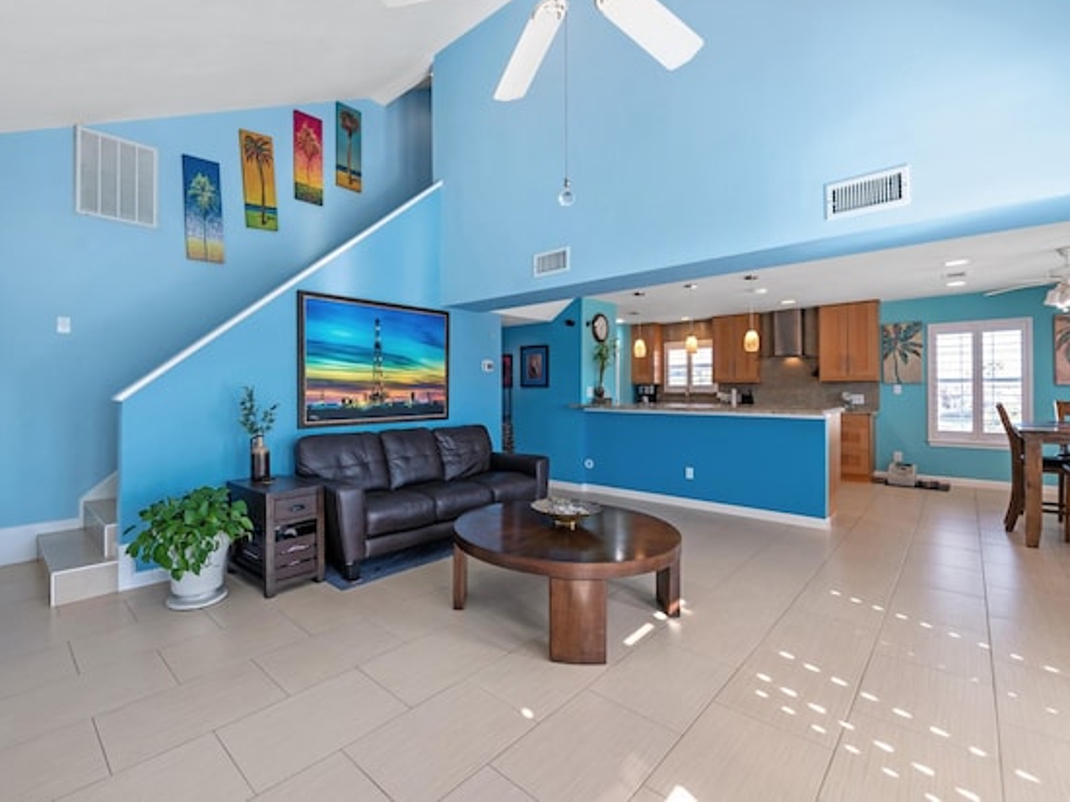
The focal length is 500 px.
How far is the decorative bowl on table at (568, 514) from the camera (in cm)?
284.2
